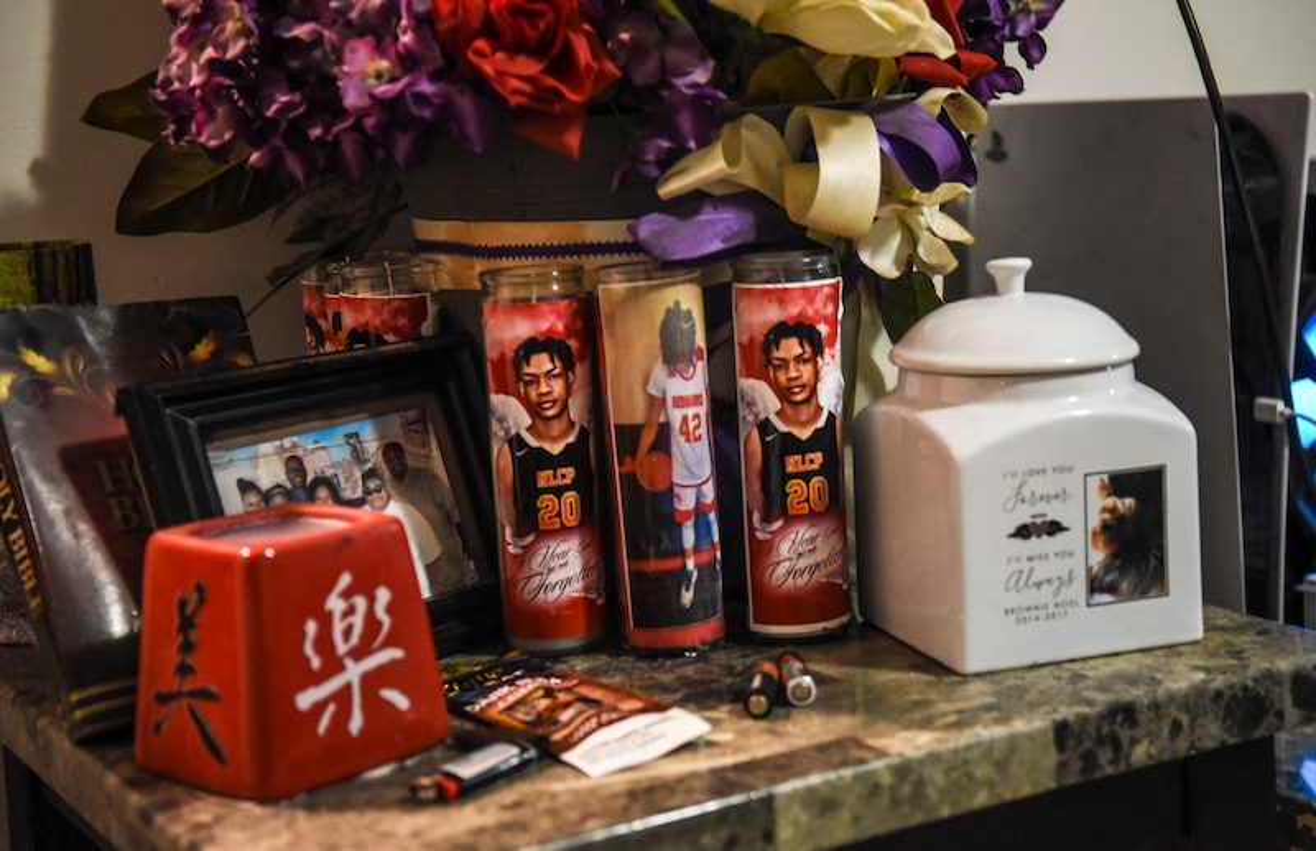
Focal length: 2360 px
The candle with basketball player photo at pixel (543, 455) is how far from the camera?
1.25 m
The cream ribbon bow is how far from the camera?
1.25 m
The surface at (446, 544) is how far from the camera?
1.29 m
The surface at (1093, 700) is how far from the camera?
1.17 m
